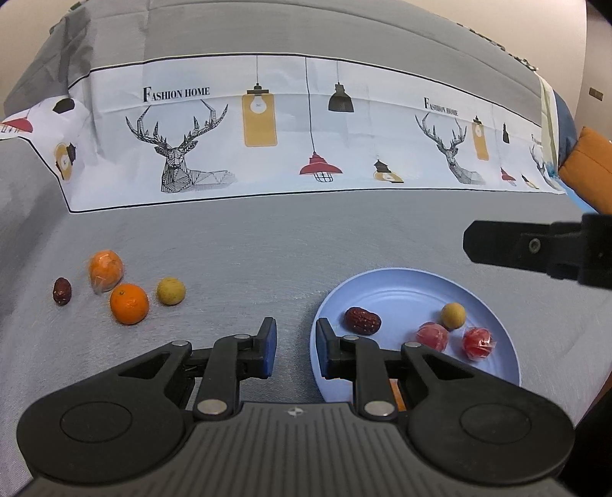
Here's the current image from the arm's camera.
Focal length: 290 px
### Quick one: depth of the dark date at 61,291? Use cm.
21.6 cm

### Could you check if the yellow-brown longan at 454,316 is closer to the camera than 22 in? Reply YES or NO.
YES

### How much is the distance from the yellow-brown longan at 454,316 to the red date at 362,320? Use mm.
94 mm

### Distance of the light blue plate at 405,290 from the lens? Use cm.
27.6 cm

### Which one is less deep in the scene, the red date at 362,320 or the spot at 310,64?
the red date at 362,320

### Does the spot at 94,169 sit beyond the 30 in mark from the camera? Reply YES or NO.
NO

